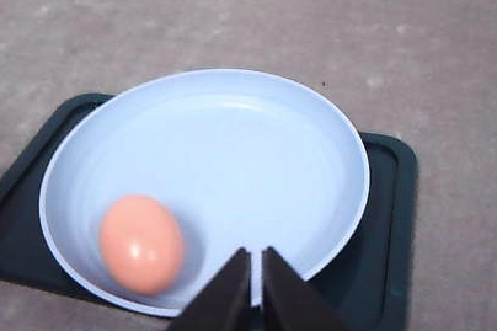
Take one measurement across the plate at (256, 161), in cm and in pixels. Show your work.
Physical size: about 19.5 cm
Edges: (43, 231), (362, 142)
Apparent size = sqrt((362 - 43)^2 + (231 - 142)^2) = 331 px
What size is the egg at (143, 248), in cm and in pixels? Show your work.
Physical size: about 5.4 cm
Edges: (119, 200), (164, 289)
Apparent size = sqrt((164 - 119)^2 + (289 - 200)^2) = 100 px
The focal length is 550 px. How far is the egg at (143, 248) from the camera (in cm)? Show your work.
Depth = focal length * physical size / apparent size = 550 * 5.4 / 100 = 29.7 cm
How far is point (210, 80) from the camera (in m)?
0.409
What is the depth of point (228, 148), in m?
0.384
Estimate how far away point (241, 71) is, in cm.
40.8
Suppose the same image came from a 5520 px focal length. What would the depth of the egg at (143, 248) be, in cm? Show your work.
Depth = focal length * physical size / apparent size = 5520 * 5.4 / 100 = 298.1 cm
